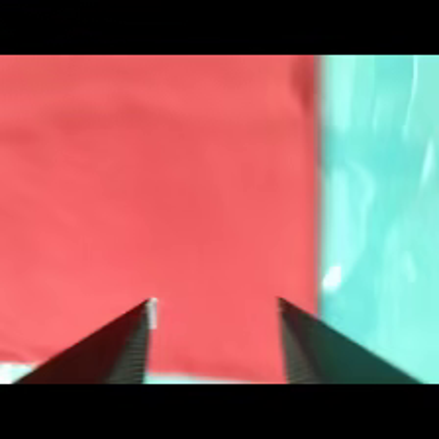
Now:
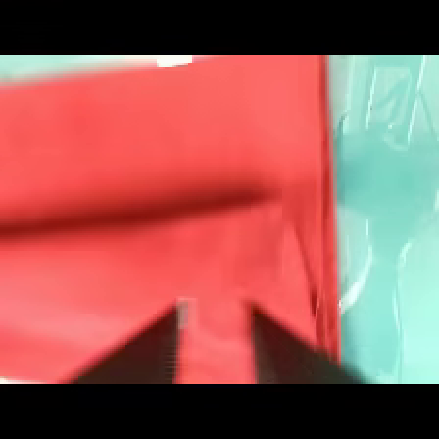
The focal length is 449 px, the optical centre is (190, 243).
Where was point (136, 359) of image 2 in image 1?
on the gripper
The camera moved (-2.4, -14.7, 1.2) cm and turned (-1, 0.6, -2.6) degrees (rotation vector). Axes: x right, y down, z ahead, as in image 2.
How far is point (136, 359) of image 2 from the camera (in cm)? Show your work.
Same point in image 1: it moves with the camera, so can't triangulate
Depth ≈ 11.6 cm
